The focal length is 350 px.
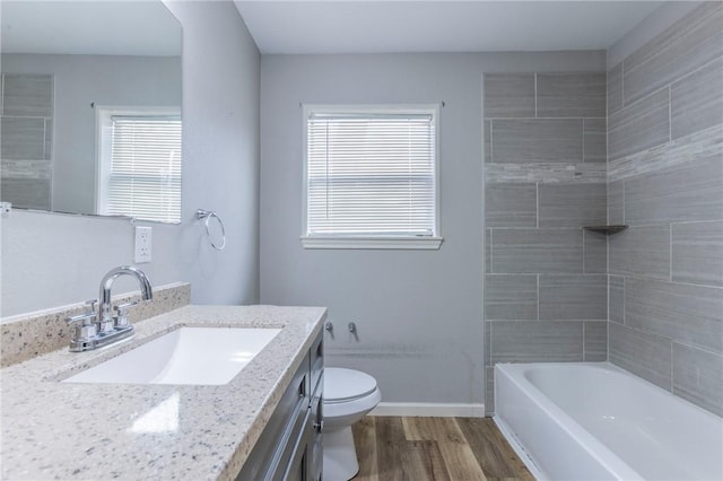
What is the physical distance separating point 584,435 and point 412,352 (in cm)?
108

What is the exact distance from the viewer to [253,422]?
500 millimetres

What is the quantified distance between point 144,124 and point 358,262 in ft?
4.93

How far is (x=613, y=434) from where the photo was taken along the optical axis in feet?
6.48

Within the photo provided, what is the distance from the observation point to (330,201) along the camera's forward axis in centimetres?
240

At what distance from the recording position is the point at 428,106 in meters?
2.36

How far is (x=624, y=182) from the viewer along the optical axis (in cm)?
220

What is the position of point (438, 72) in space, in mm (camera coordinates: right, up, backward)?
(518, 1123, -2363)

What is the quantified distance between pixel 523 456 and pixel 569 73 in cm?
236

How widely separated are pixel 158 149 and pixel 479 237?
189 cm

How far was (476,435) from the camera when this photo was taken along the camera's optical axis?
82.8 inches

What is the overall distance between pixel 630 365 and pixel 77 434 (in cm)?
267

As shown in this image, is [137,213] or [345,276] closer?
[137,213]

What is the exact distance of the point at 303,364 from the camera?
0.98 metres

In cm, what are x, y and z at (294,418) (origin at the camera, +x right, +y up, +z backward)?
(-16, -44, -86)

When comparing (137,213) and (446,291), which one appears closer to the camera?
(137,213)

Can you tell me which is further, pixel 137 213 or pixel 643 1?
pixel 643 1

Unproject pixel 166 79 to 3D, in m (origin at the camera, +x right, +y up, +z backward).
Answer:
(-0.68, 0.56, -1.24)

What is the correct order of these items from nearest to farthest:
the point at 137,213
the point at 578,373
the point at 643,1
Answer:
the point at 137,213, the point at 643,1, the point at 578,373

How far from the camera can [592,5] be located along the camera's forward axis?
1.93m

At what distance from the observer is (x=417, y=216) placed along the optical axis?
238 cm

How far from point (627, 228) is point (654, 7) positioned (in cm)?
123

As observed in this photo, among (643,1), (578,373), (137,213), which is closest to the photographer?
(137,213)
